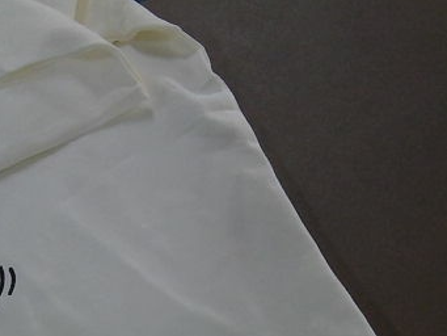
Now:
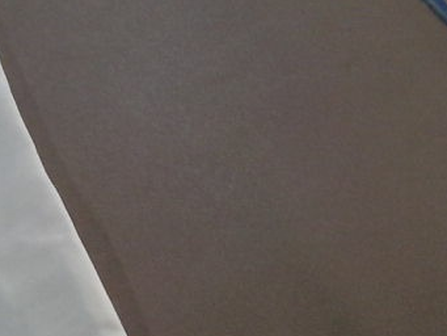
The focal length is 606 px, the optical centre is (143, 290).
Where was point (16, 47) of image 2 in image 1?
[283, 155]
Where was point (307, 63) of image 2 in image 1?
out of view
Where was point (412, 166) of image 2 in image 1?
out of view
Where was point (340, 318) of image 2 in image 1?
out of view
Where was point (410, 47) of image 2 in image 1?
out of view
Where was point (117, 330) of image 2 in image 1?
out of view
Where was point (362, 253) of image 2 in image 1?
out of view
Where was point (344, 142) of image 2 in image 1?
out of view
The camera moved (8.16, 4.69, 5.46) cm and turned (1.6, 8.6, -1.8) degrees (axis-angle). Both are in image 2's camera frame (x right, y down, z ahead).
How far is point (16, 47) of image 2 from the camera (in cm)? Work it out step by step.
In image 1: (283, 155)
Lens distortion: small
With the camera's turn undone = (283, 155) rotated by (-1.6, -8.6, 1.8) degrees = (193, 179)
Shift in x = 193 − 16 = 177 px
Pixels from centre = 193 − 143 = 50 px
Depth = (focal length × move right − pixels from centre × move ahead) ÷ shift = (606 × 8.16 − 50 × 5.46) ÷ 177 = (4944.96 − 273) ÷ 177 = 4671.96 ÷ 177 = 26.4 cm
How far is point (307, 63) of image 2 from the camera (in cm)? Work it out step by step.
In image 1: out of view, so can't triangulate
Estimated depth ≈ 23.9 cm
